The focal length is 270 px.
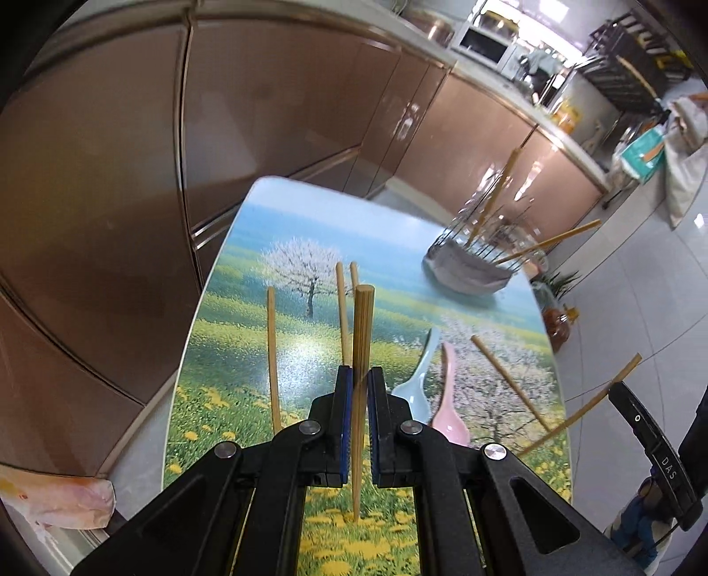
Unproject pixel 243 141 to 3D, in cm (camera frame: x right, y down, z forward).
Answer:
(-16.8, -23.3, 31.9)

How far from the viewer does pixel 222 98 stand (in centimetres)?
22.7

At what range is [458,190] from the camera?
1207 millimetres

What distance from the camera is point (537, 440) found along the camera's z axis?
320 millimetres

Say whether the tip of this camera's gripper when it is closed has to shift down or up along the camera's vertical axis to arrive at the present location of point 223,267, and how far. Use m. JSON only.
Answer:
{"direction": "up", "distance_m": 0.076}

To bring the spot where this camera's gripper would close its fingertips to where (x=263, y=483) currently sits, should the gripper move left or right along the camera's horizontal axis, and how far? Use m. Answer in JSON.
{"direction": "left", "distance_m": 0.024}

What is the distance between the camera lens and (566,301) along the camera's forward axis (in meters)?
1.013

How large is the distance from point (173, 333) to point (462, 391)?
0.518 meters

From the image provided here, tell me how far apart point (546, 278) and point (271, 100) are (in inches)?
50.24

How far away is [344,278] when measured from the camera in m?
0.354

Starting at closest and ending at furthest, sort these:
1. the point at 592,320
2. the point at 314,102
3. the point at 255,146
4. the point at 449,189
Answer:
the point at 255,146, the point at 314,102, the point at 592,320, the point at 449,189

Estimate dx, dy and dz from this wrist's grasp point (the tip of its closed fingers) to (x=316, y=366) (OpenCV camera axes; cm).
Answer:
(-4.5, 3.3, 14.8)

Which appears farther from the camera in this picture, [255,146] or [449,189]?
[449,189]

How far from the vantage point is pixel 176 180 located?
258mm

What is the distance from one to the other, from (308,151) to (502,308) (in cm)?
48.8

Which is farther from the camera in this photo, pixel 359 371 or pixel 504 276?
pixel 504 276

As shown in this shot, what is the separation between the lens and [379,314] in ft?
1.130

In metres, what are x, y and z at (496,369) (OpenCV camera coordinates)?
(0.205, 0.101, 0.364)

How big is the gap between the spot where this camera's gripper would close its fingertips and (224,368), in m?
0.177

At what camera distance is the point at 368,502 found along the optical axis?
0.714 feet

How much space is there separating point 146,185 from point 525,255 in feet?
1.719

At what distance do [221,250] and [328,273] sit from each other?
0.143 meters

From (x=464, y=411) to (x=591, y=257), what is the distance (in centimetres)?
111.1

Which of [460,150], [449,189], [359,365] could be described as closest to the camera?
[359,365]

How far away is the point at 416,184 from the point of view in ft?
4.270

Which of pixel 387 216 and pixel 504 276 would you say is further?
pixel 387 216

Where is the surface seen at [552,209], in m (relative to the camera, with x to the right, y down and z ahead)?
(0.914, -0.439, 1.004)
